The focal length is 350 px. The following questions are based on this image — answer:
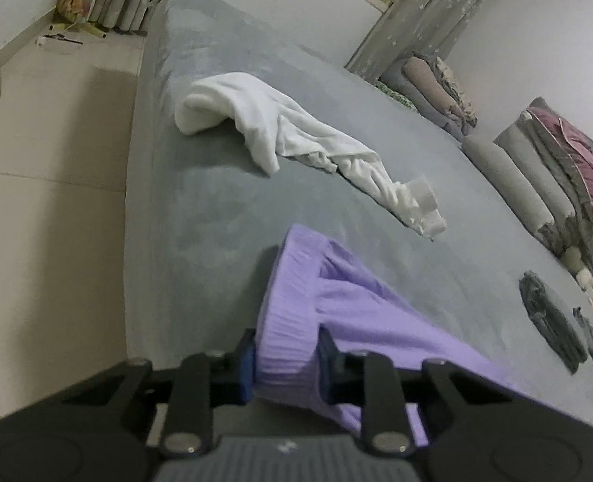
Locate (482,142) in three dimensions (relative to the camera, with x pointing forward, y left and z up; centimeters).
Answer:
(152.6, -92.0, 49.2)

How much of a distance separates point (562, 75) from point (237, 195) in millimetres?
2662

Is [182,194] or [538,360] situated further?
[538,360]

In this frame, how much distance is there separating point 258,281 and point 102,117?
109.7 cm

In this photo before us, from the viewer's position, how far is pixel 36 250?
1.925 feet

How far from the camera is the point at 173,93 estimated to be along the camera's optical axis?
0.375 meters

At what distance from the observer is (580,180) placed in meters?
1.157

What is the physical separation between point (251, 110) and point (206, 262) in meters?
0.133

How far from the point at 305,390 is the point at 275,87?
0.551 metres

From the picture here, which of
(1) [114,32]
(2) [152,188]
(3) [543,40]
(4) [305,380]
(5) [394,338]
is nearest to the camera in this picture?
(4) [305,380]

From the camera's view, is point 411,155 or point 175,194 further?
point 411,155

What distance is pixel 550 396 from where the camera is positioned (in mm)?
357

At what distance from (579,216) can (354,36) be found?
77.82 inches

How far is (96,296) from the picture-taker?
2.001 ft

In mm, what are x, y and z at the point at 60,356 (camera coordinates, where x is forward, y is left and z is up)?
(487, 408, -197)

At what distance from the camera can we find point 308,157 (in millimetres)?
371

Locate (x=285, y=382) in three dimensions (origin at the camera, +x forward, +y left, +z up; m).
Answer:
(0.134, 0.004, -0.056)

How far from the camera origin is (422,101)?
2.182 meters

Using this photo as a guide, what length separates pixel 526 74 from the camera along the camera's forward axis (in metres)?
1.966

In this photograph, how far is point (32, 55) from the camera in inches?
40.88

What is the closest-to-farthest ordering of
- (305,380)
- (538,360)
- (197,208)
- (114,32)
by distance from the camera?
1. (305,380)
2. (197,208)
3. (538,360)
4. (114,32)

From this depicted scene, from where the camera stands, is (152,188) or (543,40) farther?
(543,40)

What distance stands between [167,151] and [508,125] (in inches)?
99.27
